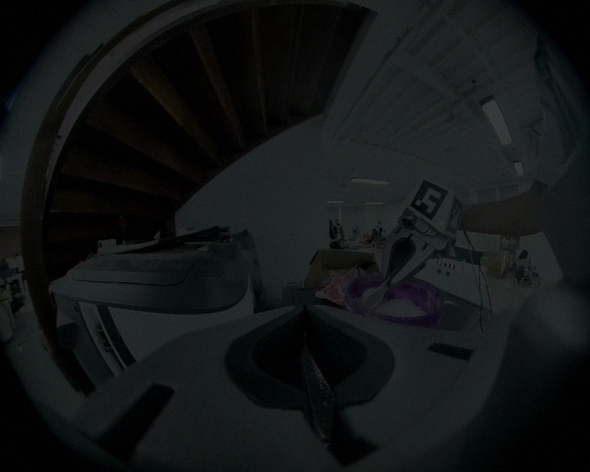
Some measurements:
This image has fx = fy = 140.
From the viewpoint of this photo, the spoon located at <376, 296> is 23 cm away.
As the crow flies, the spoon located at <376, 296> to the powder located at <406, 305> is 8 cm.
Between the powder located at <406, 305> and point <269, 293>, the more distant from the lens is point <269, 293>.
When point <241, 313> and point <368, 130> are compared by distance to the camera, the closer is point <241, 313>.
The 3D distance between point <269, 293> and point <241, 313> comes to 131 cm.
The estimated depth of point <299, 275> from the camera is 122 cm.
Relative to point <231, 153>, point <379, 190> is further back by 296 cm.
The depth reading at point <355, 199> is 469 cm.
